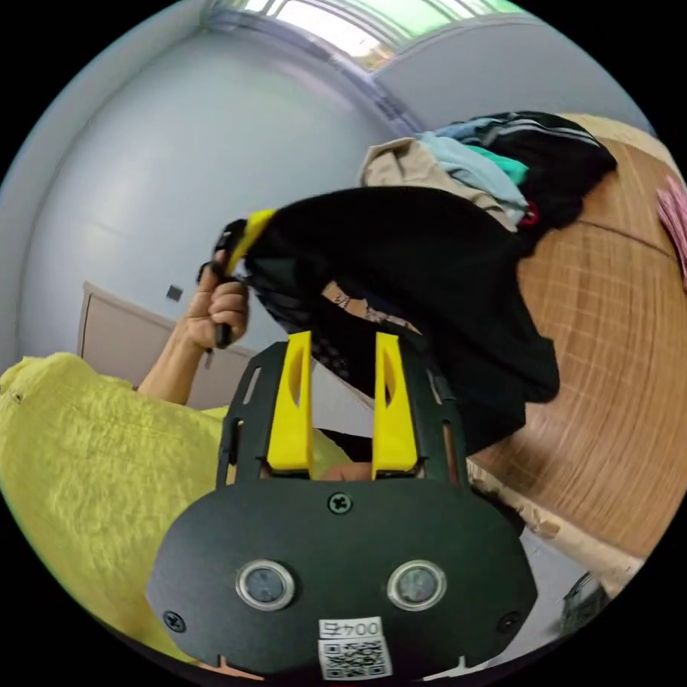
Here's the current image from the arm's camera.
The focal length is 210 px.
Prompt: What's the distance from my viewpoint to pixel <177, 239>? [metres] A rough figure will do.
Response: Depth: 1.44 metres.

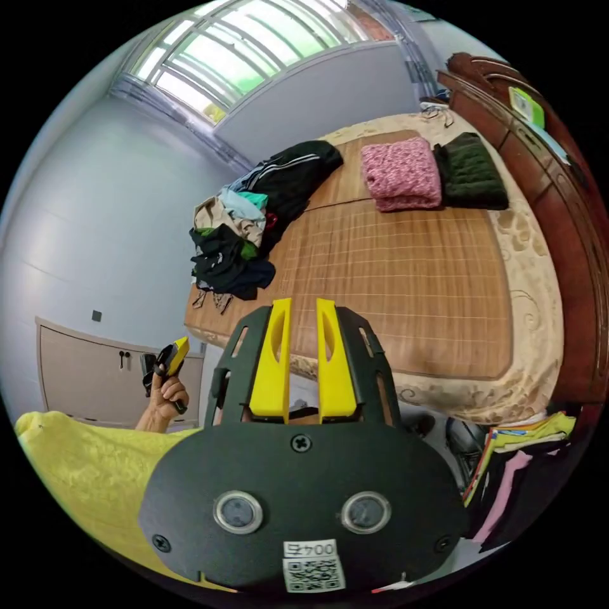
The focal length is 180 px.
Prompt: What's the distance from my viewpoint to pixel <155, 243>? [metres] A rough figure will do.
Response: Depth: 1.85 metres.

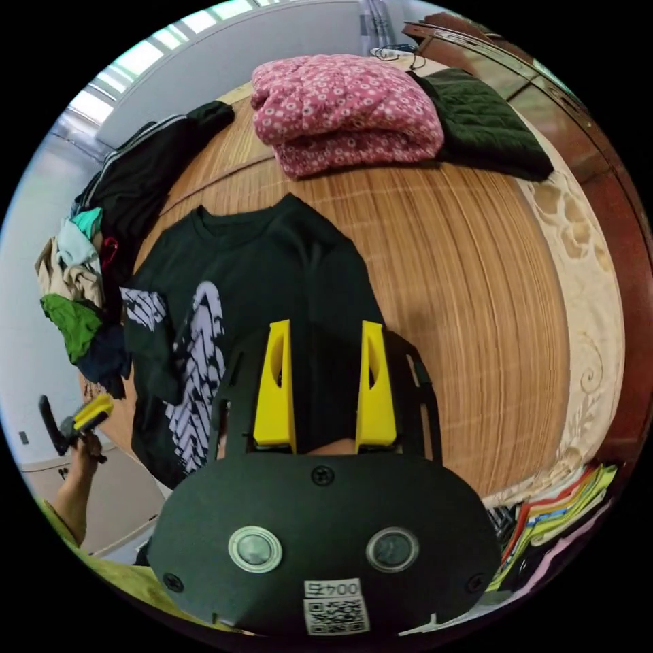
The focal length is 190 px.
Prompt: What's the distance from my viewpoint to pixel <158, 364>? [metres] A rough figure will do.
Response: Depth: 0.27 metres.

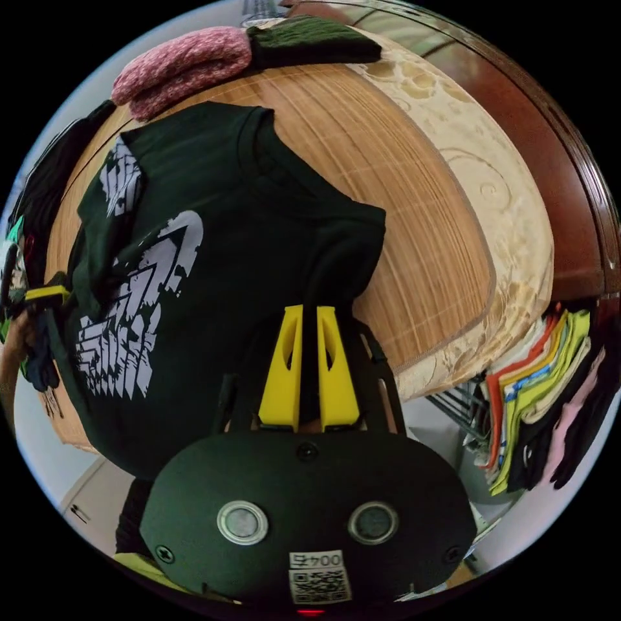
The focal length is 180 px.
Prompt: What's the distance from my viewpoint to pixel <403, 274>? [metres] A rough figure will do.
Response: Depth: 0.23 metres.

